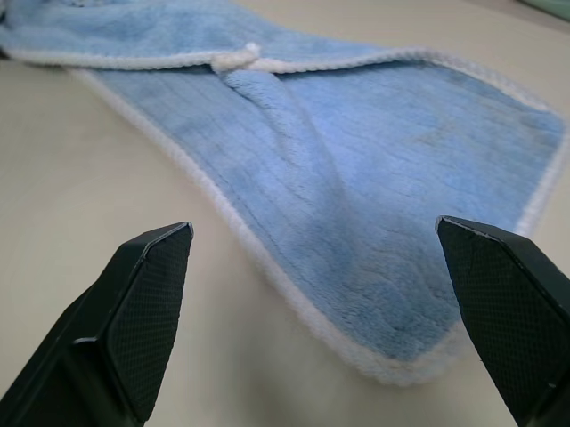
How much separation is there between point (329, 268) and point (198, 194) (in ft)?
0.250

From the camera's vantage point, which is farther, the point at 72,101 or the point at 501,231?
the point at 72,101

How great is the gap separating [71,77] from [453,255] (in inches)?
10.49

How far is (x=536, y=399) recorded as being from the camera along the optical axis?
0.203 ft

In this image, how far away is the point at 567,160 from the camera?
0.209m

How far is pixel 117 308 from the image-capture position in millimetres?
60

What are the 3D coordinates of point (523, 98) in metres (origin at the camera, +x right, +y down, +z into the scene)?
(0.178, -0.084, 0.254)

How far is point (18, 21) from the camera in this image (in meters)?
0.271

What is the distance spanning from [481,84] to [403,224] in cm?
16.9

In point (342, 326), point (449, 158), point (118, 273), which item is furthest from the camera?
point (449, 158)

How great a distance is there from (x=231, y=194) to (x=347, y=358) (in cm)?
9.4

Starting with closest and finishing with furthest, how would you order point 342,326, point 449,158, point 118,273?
point 118,273
point 342,326
point 449,158

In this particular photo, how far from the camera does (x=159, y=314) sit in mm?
76

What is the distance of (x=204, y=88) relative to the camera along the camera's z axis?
0.241 meters

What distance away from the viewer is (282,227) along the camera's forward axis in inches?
6.50

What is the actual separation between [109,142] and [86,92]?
0.197 ft

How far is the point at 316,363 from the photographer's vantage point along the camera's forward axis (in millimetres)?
128

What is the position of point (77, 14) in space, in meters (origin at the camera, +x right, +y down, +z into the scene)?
(-0.162, -0.159, 0.277)

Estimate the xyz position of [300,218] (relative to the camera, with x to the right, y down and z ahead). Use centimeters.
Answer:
(1.0, 0.3, 16.8)

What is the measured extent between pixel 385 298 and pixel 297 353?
4.2 cm

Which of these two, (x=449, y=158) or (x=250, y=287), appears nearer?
(x=250, y=287)

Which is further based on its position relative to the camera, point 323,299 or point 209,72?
point 209,72

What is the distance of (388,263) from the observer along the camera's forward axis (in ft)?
0.500
